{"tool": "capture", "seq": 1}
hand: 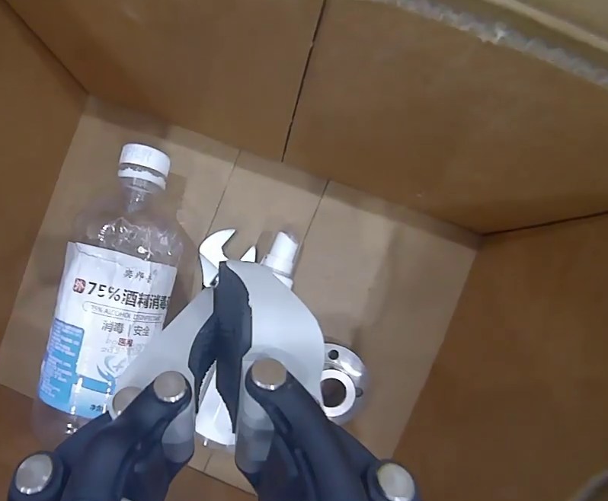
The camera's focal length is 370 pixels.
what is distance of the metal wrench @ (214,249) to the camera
Its depth is about 23.5 centimeters.
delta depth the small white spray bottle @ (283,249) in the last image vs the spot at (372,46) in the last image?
My estimate is 10.5 centimeters.
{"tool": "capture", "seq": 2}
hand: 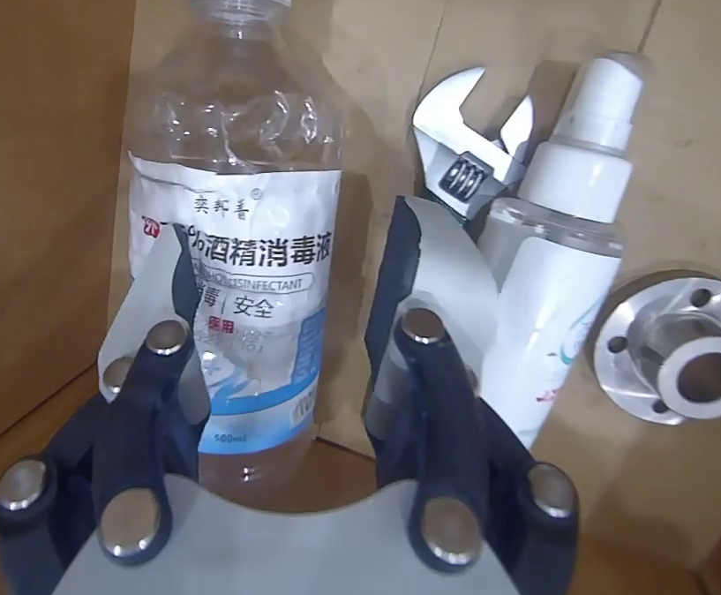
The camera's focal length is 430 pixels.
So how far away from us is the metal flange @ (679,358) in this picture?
The depth is 14.2 centimeters.
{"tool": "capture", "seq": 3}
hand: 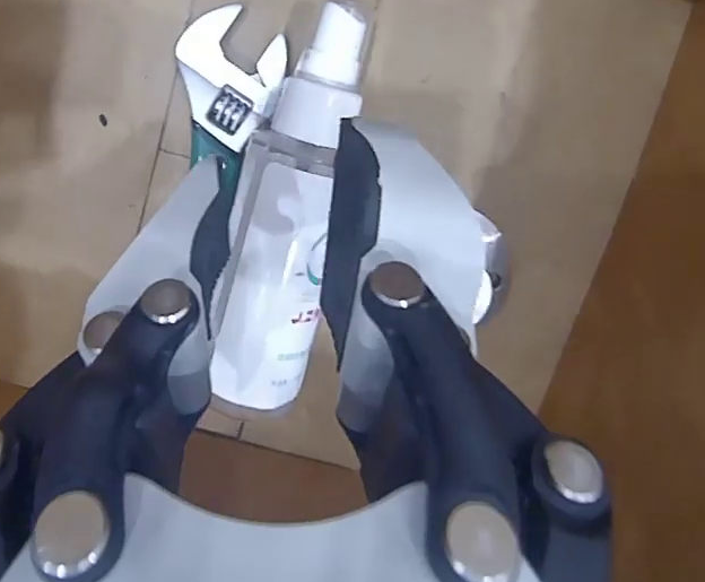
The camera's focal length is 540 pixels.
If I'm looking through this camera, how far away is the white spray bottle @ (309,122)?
Close to 16.0 centimeters.
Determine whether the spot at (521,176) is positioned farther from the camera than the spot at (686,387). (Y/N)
Y
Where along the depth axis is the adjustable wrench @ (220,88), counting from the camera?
It's 17.3 centimeters away.
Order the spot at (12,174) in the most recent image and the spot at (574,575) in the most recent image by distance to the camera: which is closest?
Should be the spot at (574,575) in the most recent image.
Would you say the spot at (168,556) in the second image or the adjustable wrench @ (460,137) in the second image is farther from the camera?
The adjustable wrench @ (460,137) in the second image, I'd say.
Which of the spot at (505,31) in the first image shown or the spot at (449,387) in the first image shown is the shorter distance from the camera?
I'd say the spot at (505,31) in the first image shown.
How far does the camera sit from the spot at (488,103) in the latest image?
Estimated at 19.5 centimeters.
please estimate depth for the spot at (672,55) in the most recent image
Looks like 18.9 centimeters.
